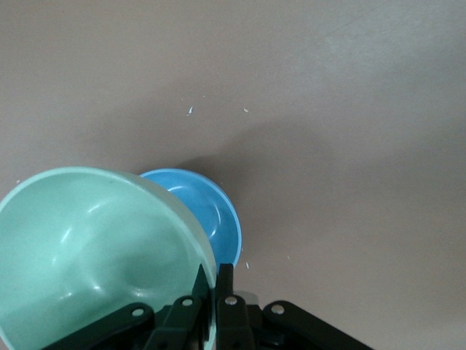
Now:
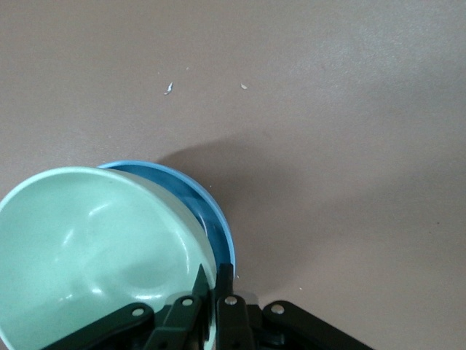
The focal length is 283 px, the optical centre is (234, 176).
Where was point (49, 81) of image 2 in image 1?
[98, 104]
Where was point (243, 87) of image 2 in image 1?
[245, 110]
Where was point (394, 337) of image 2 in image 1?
[356, 291]
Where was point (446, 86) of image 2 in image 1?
[393, 111]
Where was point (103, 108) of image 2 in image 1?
[139, 125]
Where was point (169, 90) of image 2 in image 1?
[190, 112]
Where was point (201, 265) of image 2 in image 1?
moved
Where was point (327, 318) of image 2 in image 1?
[307, 279]
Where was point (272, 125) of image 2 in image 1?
[267, 138]
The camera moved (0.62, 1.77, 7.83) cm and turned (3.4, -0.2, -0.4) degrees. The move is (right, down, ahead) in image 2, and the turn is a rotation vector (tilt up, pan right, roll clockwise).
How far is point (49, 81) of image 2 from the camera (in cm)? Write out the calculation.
Match in image 1: (98, 104)
Lens distortion: small
Corrected for the turn = (98, 104) rotated by (-3.4, 0.2, 0.4) degrees = (101, 121)
Disparity in x = 101 - 49 = 52 px
Pixels from centre = 101 - 234 = -133 px
Depth = (focal length × move right - pixels from centre × move ahead) / disparity = (283 × 0.62 - (-133) × 7.83) / 52 = (175.46 - (-1041.39)) / 52 = 1216.85 / 52 = 23.4 cm
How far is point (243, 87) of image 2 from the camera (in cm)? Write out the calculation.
Match in image 1: (245, 110)
Lens distortion: small
Corrected for the turn = (245, 110) rotated by (-3.4, 0.2, 0.4) degrees = (246, 128)
Disparity in y = 128 - 87 = 41 px
Pixels from centre = 128 - 176 = -48 px
Depth = (focal length × move down - pixels from centre × move ahead) / disparity = (283 × 1.77 - (-48) × 7.83) / 41 = (500.91 - (-375.84)) / 41 = 876.75 / 41 = 21.4 cm
